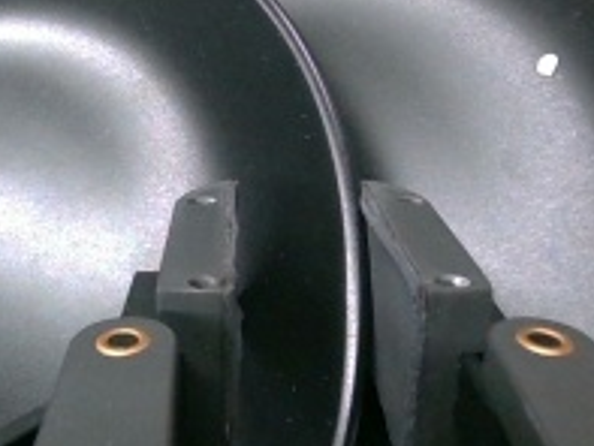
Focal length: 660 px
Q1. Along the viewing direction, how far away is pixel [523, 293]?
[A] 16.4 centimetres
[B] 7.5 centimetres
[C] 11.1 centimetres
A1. C

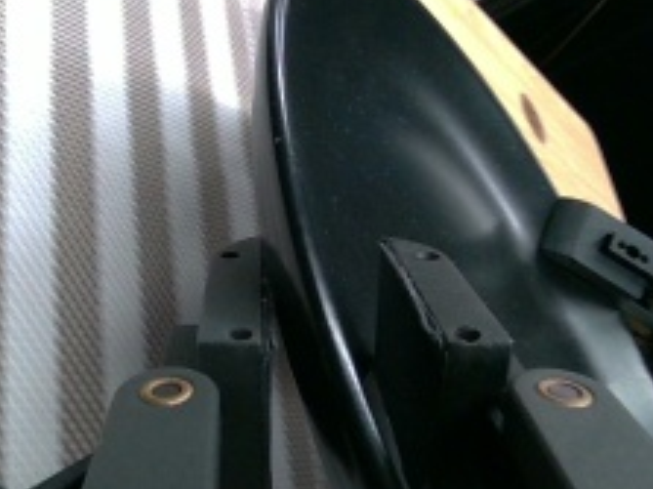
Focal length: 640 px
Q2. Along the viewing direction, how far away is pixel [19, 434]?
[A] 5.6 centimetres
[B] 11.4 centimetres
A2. B

